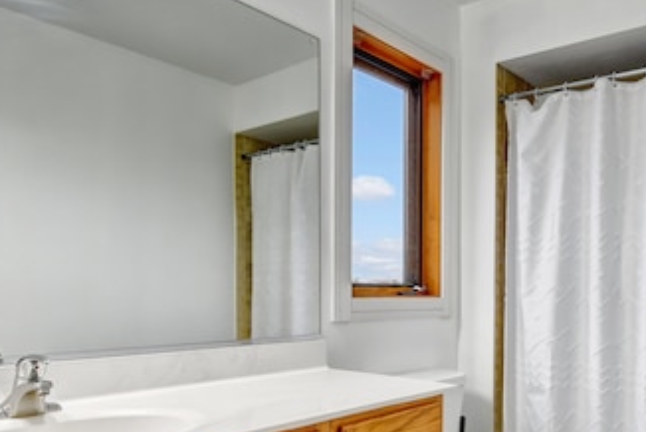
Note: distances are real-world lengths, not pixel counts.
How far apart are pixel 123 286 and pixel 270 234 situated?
19.3 inches

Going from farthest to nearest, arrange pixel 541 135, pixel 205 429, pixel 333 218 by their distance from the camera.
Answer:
1. pixel 541 135
2. pixel 333 218
3. pixel 205 429

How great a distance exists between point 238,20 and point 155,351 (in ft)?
3.40

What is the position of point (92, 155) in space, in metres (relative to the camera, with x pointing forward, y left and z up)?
(1.75, 0.58, 0.15)

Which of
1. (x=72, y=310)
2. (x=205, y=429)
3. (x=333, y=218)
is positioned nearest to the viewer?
(x=205, y=429)

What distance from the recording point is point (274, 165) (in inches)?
82.5

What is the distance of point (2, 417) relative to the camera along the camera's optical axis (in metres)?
1.41

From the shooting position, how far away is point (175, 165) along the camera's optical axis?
1.91 m

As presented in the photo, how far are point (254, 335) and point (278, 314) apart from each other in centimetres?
11

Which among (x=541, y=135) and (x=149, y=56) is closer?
(x=149, y=56)

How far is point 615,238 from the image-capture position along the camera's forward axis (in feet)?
7.91

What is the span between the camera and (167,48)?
1906 mm

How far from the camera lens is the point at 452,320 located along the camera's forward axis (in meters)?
2.79

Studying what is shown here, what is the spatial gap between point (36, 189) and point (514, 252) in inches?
74.5

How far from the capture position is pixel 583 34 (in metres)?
2.52

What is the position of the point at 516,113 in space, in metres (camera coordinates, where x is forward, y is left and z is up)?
(2.77, -0.87, 0.46)

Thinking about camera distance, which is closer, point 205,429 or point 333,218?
point 205,429

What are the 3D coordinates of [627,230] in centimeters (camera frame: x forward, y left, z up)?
(238, -123, -6)

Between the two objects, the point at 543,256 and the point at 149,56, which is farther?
the point at 543,256

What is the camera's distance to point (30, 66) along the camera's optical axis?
5.50ft

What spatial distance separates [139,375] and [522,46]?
205 cm

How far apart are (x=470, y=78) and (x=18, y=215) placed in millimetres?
2018

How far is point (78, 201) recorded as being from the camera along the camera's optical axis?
67.5 inches
